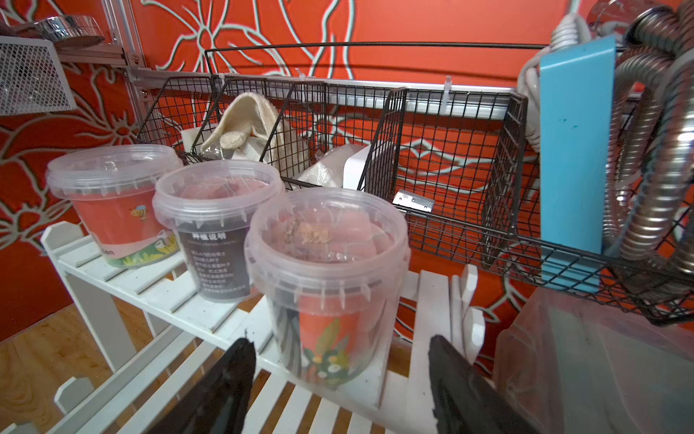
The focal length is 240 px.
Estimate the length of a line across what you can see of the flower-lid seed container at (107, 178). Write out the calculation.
Physical size: about 8.4 cm
Edges: (114, 146), (114, 266)
Size in pixels = 266 - 146 = 120 px
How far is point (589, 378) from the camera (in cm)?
18.8
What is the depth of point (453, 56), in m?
0.297
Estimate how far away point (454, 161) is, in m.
0.325
